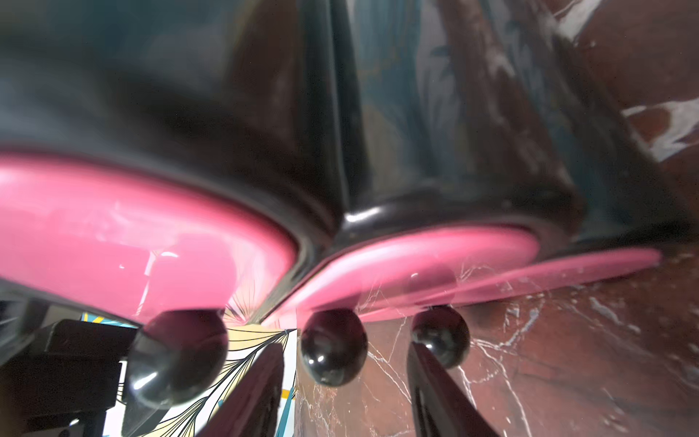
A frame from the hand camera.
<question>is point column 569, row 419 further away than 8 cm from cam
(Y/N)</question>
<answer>Y.</answer>
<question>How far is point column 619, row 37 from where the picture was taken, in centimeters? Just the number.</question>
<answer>10.3</answer>
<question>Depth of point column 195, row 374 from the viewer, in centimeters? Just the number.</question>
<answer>8.8</answer>
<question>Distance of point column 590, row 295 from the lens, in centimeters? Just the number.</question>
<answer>10.3</answer>
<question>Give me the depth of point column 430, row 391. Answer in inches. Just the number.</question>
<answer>2.9</answer>
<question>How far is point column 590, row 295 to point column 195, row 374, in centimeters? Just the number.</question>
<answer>15.9</answer>
